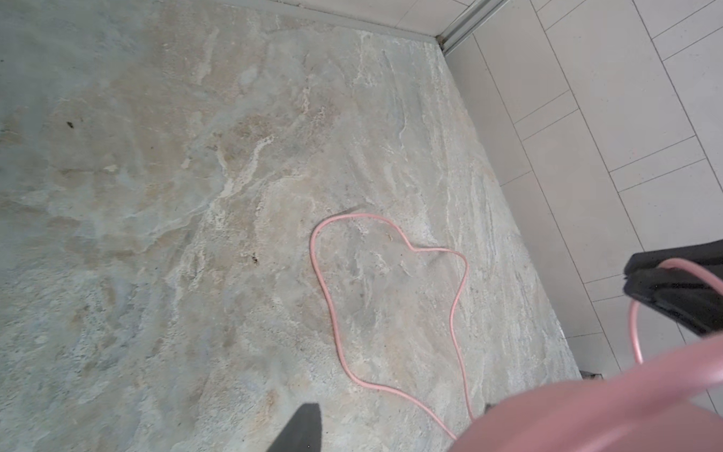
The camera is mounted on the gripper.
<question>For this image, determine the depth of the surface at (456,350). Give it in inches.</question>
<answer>about 18.6 in</answer>
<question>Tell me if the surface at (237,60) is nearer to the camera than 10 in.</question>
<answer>no</answer>
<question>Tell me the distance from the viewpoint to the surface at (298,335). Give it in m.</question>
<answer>about 0.353 m</answer>
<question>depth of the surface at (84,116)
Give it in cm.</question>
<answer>about 30.9 cm</answer>
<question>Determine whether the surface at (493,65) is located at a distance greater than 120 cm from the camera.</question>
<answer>no</answer>
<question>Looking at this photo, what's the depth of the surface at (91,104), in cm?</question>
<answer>about 31.4 cm</answer>
